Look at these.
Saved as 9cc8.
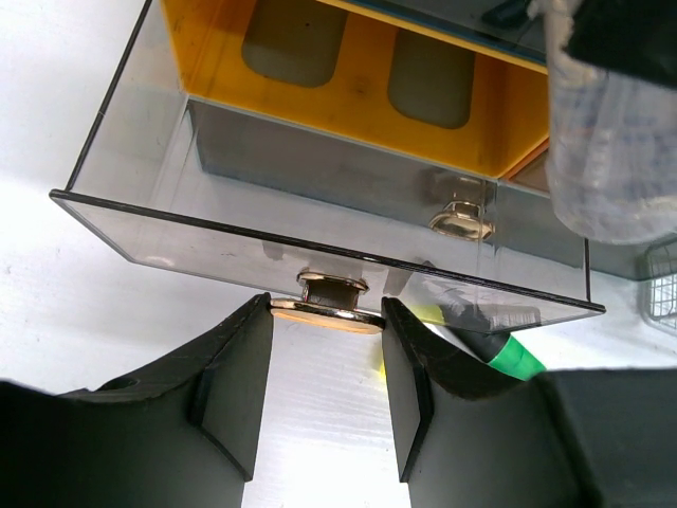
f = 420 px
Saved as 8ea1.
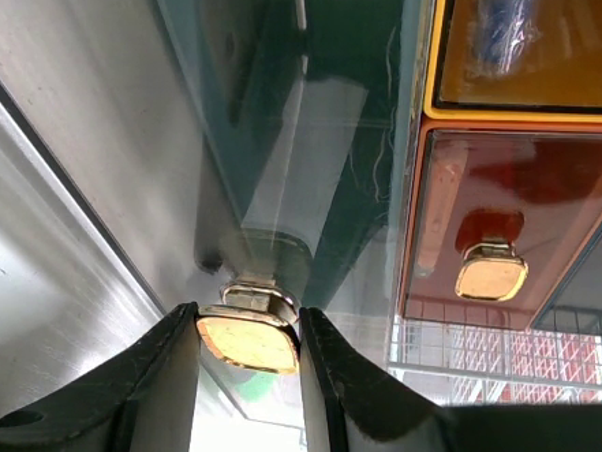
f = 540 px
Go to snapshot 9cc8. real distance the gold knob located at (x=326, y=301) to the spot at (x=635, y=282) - 29.1 cm
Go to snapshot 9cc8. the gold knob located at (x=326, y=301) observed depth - 13.2 cm
